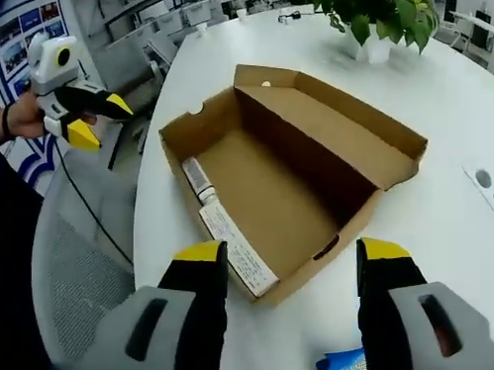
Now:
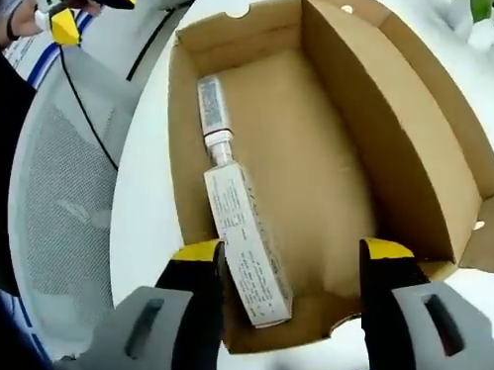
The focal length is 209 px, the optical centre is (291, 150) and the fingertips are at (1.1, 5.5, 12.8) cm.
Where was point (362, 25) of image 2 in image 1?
[281, 91]
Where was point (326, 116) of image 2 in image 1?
[277, 165]
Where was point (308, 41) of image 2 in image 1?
[247, 117]
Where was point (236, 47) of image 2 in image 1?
[201, 135]
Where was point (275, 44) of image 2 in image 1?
[226, 126]
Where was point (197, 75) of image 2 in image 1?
[179, 160]
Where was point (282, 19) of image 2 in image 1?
[226, 106]
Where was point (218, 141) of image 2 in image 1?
[208, 195]
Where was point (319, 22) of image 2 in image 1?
[250, 102]
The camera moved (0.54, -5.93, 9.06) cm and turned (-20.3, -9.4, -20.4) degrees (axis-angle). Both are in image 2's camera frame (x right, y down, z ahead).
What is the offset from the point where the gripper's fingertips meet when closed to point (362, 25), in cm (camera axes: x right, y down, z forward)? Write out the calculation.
In image 1: (281, 91)
Lens distortion: too large to triangulate
Depth: about 22.7 cm
Right of the camera: about 9.4 cm
Down from the camera: about -16.5 cm
From the fingertips = (right, down, depth) - fingertips = (9.4, -16.5, 22.7) - (1.1, 5.5, 12.8) = (8.3, -22.0, 9.9) cm
Between the fingers? no
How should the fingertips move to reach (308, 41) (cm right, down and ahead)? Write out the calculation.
In image 1: (247, 117)
Lens distortion: too large to triangulate
Depth: about 23.2 cm
Right of the camera: about 2.1 cm
Down from the camera: about -13.5 cm
From the fingertips = (right, down, depth) - fingertips = (2.1, -13.5, 23.2) - (1.1, 5.5, 12.8) = (1.0, -19.0, 10.4) cm
Between the fingers? no
